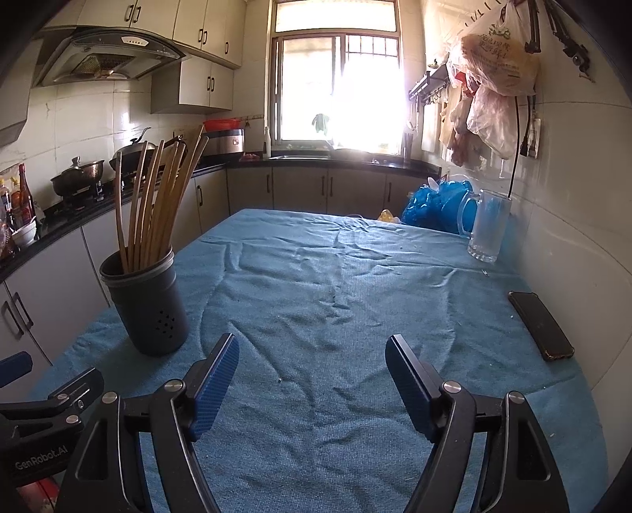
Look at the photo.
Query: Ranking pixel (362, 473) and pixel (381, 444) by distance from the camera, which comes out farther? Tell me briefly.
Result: Farther: pixel (381, 444)
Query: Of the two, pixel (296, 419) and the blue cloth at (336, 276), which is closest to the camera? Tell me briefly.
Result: Pixel (296, 419) sits closer.
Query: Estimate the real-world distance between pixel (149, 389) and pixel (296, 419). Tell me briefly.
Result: approx 0.143 metres
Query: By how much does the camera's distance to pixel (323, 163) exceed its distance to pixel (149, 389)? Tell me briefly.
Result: My estimate is 1.237 metres.
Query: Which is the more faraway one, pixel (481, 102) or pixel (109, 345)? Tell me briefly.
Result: Pixel (481, 102).
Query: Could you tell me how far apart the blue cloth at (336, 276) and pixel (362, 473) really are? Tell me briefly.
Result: Looks like 0.278 metres.
